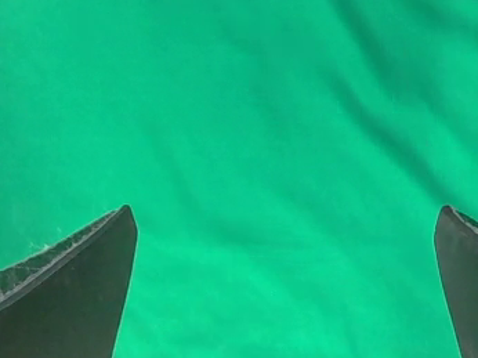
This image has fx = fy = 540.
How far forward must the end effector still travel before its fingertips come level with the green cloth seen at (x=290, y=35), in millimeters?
144 millimeters from the fingertips.

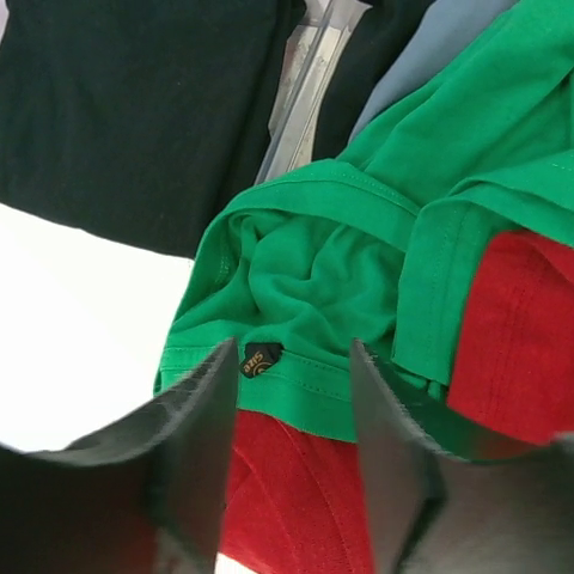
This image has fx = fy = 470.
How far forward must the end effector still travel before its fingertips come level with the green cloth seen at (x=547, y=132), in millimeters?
101 millimeters from the fingertips.

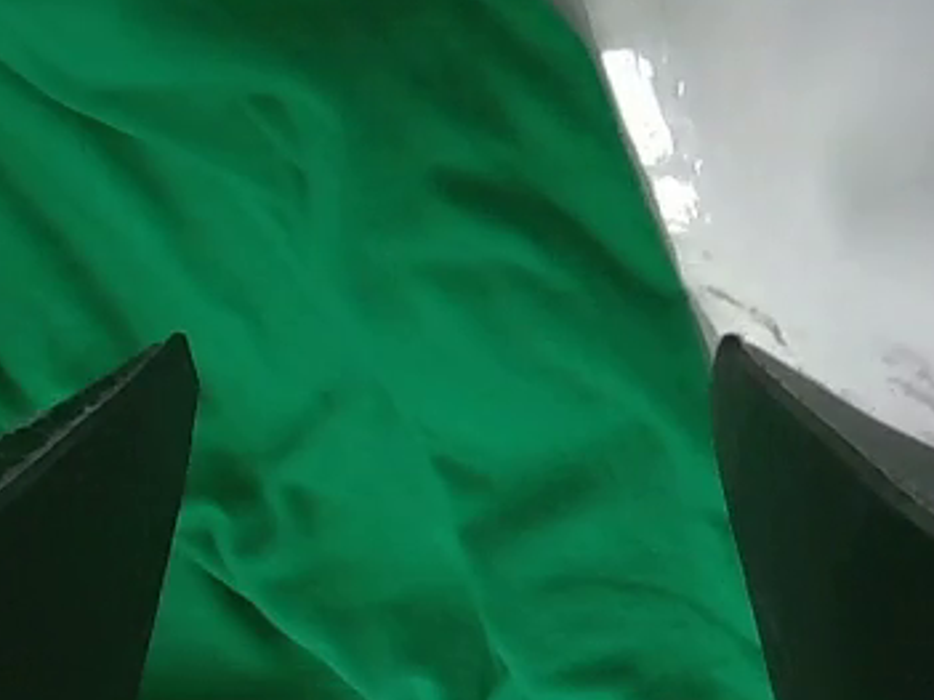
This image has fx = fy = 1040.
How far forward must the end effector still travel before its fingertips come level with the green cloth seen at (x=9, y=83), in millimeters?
80 millimeters from the fingertips.

